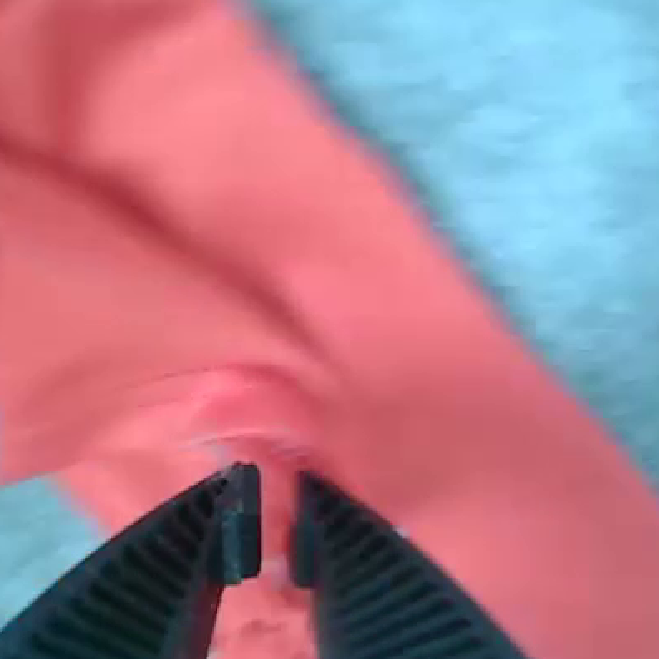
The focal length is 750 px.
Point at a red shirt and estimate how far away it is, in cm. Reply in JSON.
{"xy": [266, 266], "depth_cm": 15.9}
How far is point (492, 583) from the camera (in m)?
0.190
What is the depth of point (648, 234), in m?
0.166
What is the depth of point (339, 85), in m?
0.152
